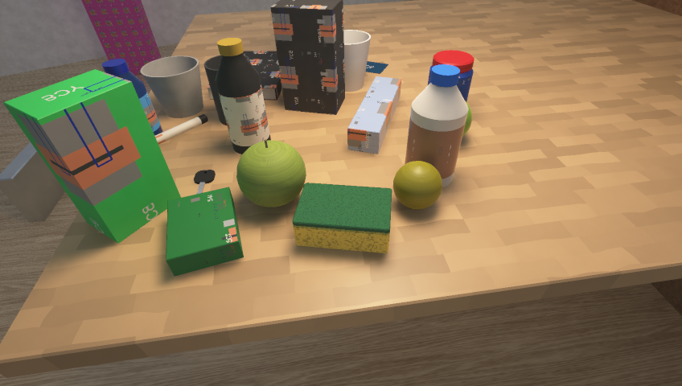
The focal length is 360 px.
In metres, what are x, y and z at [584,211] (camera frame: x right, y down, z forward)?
(0.286, 0.021, 0.421)

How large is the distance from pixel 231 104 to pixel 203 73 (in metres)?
0.348

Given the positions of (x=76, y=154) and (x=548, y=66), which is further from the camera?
(x=548, y=66)

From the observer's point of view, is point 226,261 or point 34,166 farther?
point 34,166

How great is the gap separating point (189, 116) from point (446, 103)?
442 millimetres

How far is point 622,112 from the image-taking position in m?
0.590

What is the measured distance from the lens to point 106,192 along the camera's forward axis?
1.212 feet

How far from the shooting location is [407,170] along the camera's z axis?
0.402 meters

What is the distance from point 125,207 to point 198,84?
289mm

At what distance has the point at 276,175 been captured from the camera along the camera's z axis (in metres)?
0.391

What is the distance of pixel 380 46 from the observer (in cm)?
85.7

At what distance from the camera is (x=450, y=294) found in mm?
341

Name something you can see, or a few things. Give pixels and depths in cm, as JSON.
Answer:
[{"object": "bottle", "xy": [437, 122], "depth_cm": 39.6}, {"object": "box", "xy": [202, 232], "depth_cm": 37.5}, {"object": "marker", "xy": [181, 129], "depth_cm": 56.9}, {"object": "sponge", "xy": [343, 217], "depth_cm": 36.9}]

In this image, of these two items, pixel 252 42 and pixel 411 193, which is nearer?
pixel 411 193

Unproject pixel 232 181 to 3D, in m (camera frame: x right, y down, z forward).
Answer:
(-0.145, -0.016, 0.481)

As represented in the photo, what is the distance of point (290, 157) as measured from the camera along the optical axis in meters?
0.404

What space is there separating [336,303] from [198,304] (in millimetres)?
132

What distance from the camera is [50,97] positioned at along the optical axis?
329 mm
